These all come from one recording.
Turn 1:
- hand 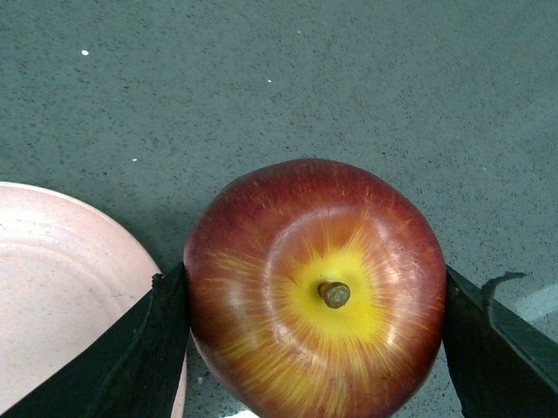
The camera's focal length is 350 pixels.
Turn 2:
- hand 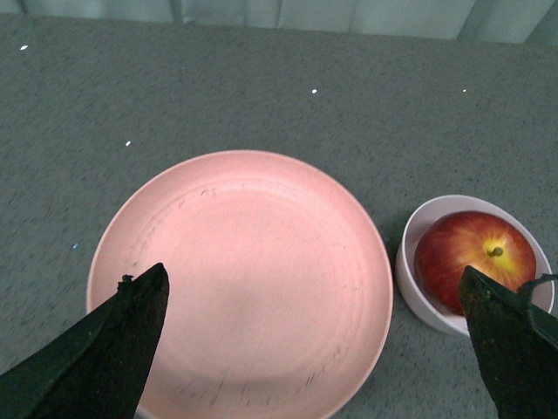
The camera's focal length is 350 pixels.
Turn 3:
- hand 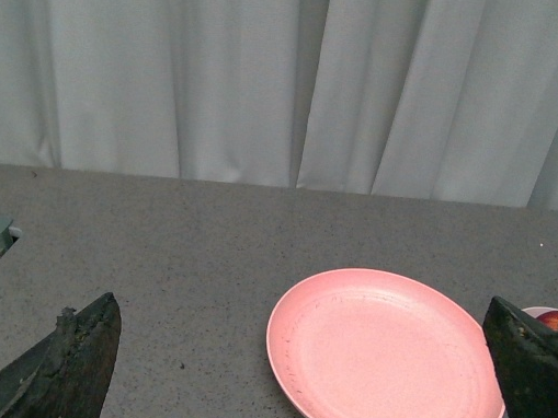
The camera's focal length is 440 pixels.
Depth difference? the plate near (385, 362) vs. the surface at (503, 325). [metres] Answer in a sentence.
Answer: The range offset of the plate near (385, 362) beyond the surface at (503, 325) is 0.336m.
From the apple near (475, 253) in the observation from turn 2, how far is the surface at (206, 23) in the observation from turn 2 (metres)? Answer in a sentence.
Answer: The direct distance between the apple near (475, 253) in the observation from turn 2 and the surface at (206, 23) in the observation from turn 2 works out to 0.423m.
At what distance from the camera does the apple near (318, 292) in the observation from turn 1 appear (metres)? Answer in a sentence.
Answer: Seen from the camera, the apple near (318, 292) in the observation from turn 1 lies at a depth of 0.083m.
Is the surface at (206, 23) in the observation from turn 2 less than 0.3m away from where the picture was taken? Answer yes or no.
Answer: no
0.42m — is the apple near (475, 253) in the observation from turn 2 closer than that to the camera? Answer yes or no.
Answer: yes
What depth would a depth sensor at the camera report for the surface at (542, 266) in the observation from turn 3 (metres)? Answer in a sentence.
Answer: The distance from the camera to the surface at (542, 266) in the observation from turn 3 comes out to 0.613m.
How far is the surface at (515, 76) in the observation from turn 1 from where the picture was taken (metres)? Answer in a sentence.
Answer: Looking through the camera, the surface at (515, 76) in the observation from turn 1 is about 0.409m away.
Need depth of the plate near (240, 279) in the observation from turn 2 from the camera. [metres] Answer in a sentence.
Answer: The camera is separated from the plate near (240, 279) in the observation from turn 2 by 0.278m.
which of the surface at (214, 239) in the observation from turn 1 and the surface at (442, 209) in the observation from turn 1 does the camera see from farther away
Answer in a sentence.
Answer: Checking the surface at (214, 239) in the observation from turn 1 against the surface at (442, 209) in the observation from turn 1, the farther from the camera turns out to be the surface at (442, 209) in the observation from turn 1.
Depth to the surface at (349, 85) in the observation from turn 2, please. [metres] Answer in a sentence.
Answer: Measured from the camera, the surface at (349, 85) in the observation from turn 2 is 0.425m away.
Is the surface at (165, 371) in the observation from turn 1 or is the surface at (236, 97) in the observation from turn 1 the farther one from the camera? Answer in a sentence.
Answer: Comparing the surface at (165, 371) in the observation from turn 1 with the surface at (236, 97) in the observation from turn 1, the object at greater depth is the surface at (236, 97) in the observation from turn 1.
